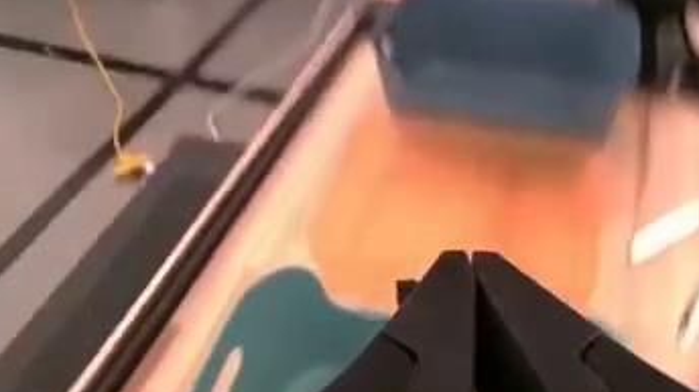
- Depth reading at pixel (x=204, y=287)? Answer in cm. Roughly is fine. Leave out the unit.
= 63
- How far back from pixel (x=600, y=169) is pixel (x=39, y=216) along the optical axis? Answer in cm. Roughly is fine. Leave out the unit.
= 118
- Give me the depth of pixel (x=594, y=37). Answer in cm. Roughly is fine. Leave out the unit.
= 71
